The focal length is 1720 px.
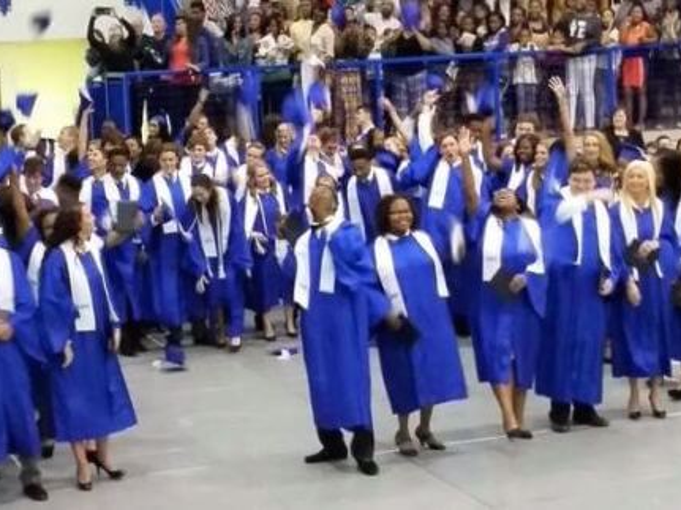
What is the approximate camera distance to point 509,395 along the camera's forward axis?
35.0 feet

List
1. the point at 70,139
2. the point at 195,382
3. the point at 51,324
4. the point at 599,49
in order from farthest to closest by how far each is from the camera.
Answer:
the point at 599,49, the point at 70,139, the point at 195,382, the point at 51,324

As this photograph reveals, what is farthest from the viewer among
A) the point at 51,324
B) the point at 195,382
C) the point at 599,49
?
the point at 599,49

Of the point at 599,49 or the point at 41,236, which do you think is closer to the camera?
the point at 41,236

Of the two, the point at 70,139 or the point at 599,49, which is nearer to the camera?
the point at 70,139

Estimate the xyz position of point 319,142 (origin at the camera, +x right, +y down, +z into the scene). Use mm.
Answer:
(-180, -980, 15069)

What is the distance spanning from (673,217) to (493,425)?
188 centimetres

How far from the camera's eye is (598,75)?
19.3 meters

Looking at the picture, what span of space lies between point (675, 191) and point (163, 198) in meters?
4.57

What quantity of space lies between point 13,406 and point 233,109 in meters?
9.50

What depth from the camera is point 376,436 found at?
1086cm

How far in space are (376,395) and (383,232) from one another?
7.91 ft

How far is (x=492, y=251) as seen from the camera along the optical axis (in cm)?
1044

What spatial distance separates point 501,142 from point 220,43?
14.0 ft

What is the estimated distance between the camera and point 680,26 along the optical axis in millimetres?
20048

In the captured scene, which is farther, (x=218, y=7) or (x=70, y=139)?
(x=218, y=7)

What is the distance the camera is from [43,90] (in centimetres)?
2090

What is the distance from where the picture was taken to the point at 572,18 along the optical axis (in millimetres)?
19449

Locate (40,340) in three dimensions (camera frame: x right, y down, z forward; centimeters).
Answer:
(-163, 46, 934)

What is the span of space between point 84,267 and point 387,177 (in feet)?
16.1

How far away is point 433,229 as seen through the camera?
542 inches

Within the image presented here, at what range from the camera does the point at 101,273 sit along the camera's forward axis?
9.62 meters

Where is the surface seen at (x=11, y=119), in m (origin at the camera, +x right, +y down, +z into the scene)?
(-2.86, -1.18, 14.99)
